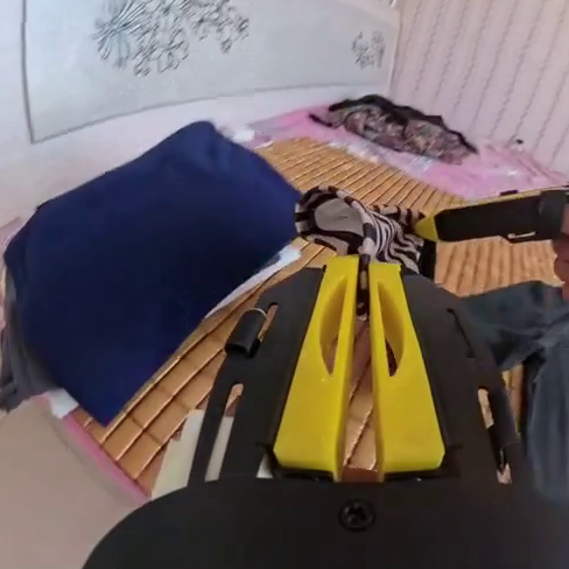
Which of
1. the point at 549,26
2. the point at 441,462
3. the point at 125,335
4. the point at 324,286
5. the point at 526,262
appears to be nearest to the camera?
the point at 441,462

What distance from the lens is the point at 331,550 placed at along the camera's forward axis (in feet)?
0.144

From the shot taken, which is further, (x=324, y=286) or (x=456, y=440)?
(x=324, y=286)

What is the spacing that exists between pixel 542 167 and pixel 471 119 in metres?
0.562

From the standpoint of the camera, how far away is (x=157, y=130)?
0.749 m

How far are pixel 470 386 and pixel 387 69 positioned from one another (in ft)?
6.589

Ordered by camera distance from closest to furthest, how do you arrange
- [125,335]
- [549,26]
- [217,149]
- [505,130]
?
[125,335]
[217,149]
[549,26]
[505,130]

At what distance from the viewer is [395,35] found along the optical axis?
1454mm

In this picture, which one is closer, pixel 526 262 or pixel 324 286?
pixel 324 286

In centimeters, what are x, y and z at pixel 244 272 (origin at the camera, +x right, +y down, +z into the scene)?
(-4.7, -1.4, 38.5)

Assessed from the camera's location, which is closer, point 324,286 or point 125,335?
point 324,286

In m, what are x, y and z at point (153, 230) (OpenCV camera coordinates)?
(-0.144, -0.055, 0.347)

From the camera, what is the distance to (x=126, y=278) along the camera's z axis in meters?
0.327

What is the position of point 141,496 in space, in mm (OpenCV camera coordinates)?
(-145, 195, 269)

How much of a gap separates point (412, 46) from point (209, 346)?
1952 mm

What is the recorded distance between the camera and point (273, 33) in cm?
85.9

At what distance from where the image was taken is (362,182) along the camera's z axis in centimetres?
78.5

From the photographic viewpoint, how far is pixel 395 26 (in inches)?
55.30

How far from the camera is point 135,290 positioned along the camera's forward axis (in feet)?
1.079

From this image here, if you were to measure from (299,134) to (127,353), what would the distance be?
890mm

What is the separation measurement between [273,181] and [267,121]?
74.5cm

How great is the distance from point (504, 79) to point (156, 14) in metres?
1.746

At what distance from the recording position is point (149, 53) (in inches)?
24.30
